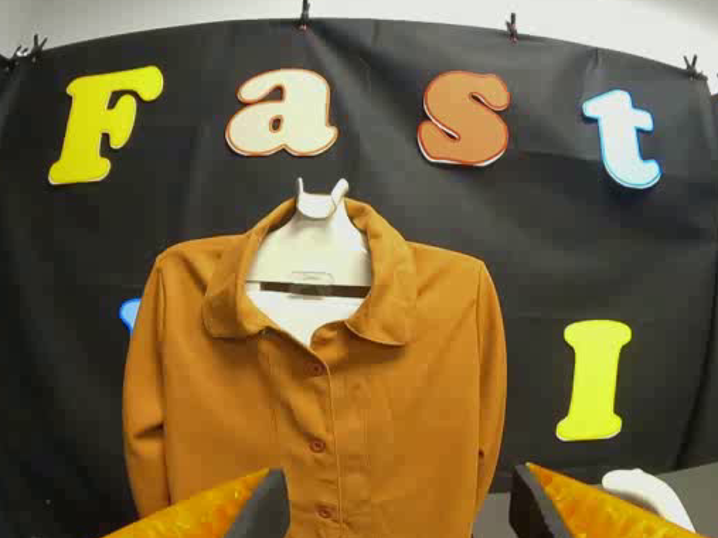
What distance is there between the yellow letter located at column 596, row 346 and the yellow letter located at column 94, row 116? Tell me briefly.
My estimate is 1276 mm.
